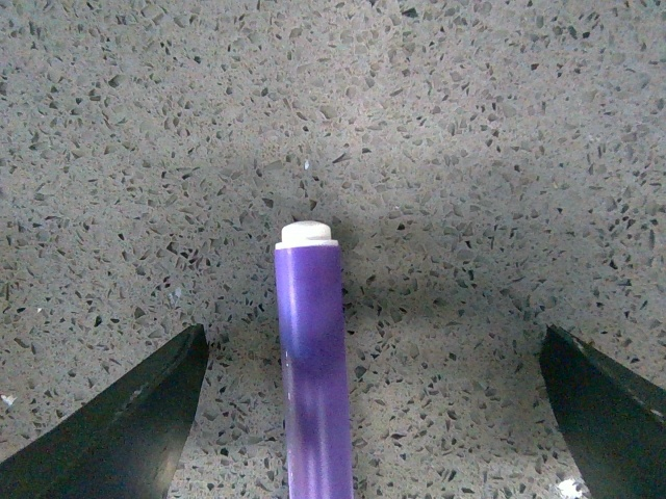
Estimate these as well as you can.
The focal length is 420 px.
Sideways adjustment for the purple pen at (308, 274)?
left 1.4 cm
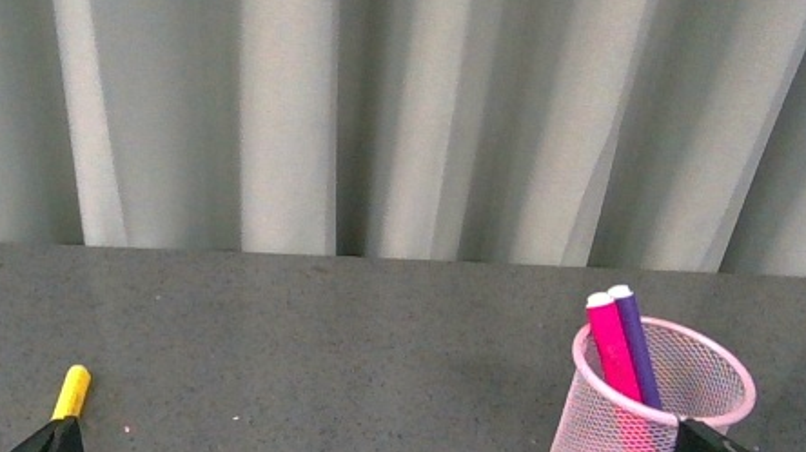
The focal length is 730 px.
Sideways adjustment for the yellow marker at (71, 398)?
left 15.6 cm
